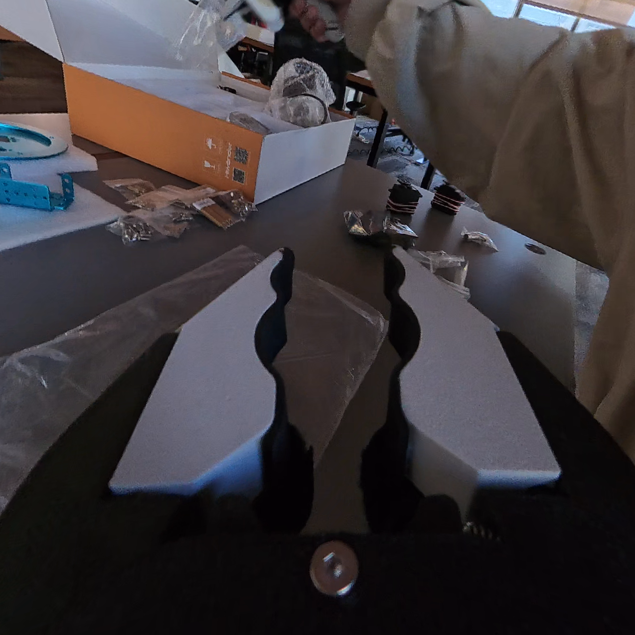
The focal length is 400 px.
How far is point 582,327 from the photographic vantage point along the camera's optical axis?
1.834ft

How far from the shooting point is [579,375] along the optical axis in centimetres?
35.2

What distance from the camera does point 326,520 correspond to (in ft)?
0.699

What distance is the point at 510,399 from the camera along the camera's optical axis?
76mm

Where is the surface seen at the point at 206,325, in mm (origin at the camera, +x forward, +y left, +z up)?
(98, 26, -1)

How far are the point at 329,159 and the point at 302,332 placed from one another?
43.6cm

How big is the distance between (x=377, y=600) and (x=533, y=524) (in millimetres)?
26

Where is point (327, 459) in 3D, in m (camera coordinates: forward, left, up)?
(0.240, -0.007, -0.081)

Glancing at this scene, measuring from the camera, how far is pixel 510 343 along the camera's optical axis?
89mm

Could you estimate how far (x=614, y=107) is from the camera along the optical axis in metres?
0.292

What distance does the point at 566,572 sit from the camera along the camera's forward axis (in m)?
0.053

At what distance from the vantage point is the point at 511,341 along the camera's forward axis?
0.089m

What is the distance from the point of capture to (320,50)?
2.070 metres

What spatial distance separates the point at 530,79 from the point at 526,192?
111mm

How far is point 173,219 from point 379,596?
413 mm

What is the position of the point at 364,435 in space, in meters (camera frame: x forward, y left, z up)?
(0.259, -0.032, -0.073)
